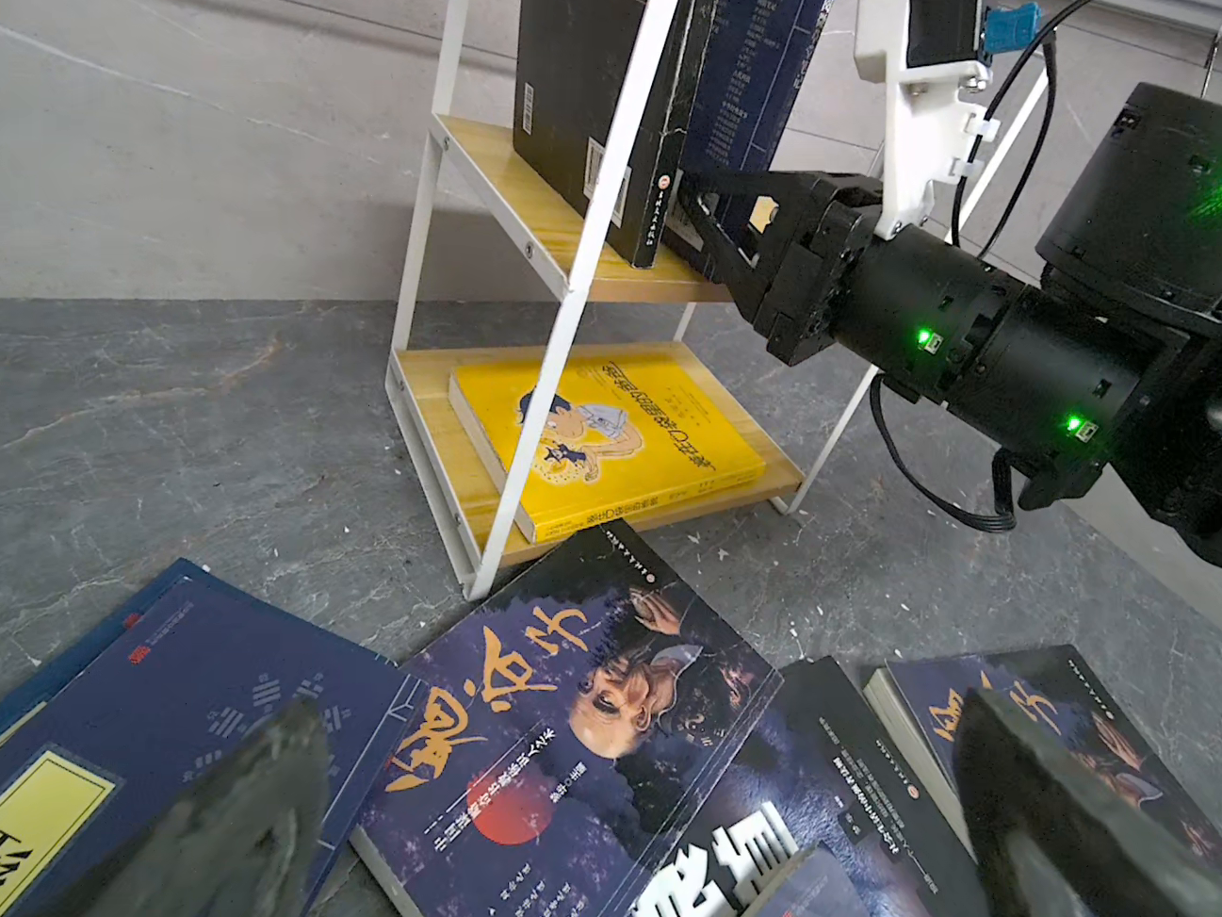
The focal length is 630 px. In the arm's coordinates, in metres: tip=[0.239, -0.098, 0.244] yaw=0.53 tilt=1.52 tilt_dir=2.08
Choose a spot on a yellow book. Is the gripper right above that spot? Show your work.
Yellow book: at (600, 435)
Going straight down, the gripper lands: below the image
Error right in the image ~ 0.022 m
Error up in the image ~ 0.324 m
Image right, in the arm's axes = (cos(yaw), sin(yaw)) = (cos(0.53), sin(0.53)) = (0.863, 0.506)
Image up, in the arm's axes = (-sin(yaw), cos(yaw)) = (-0.506, 0.863)
Move = error right * image right + error up * image up = 0.022 * (0.863, 0.506) + 0.324 * (-0.506, 0.863) = (-0.145, 0.291) m
New position = tip + move = (0.239, -0.098) + (-0.145, 0.291) = (0.094, 0.193) m
Length of the move = sqrt((-0.145)**2 + 0.291**2) = 0.325 m
Lined up (within 0.02 m)? 0.325 >= 0.02, so no
